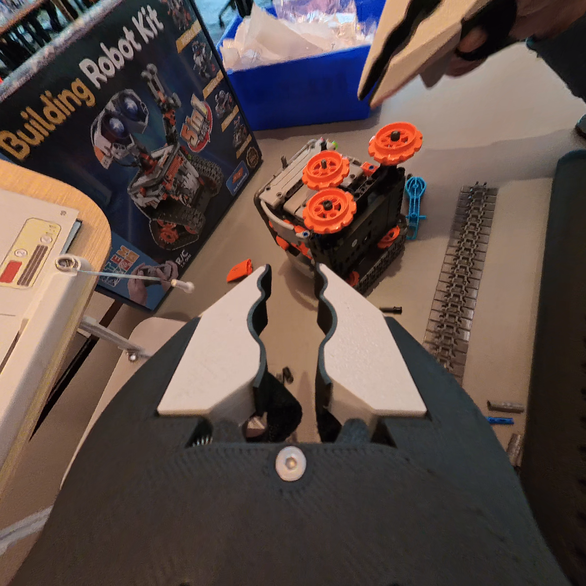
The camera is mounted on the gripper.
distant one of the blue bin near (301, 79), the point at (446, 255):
blue bin near (301, 79)
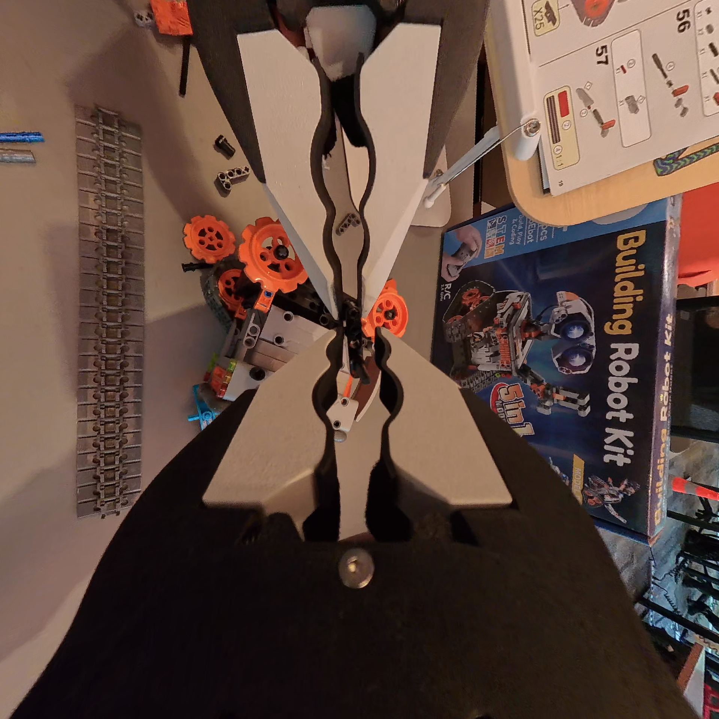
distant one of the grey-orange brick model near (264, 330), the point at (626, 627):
grey-orange brick model near (264, 330)
